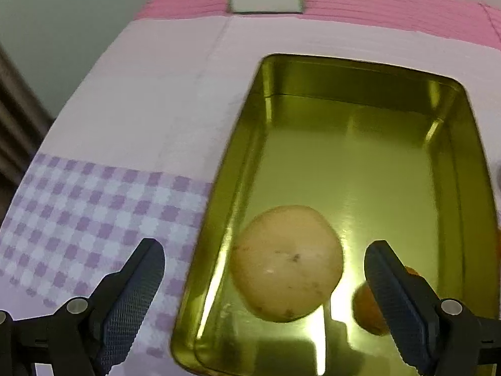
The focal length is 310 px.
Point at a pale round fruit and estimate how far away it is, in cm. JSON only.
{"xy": [287, 262], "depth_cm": 15.0}
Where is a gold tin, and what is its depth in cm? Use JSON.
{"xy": [387, 146], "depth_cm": 24.0}
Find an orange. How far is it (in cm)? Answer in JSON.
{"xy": [367, 309], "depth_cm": 15.7}
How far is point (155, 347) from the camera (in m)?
0.169
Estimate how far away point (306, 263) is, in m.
0.150
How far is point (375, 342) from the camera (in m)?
0.159
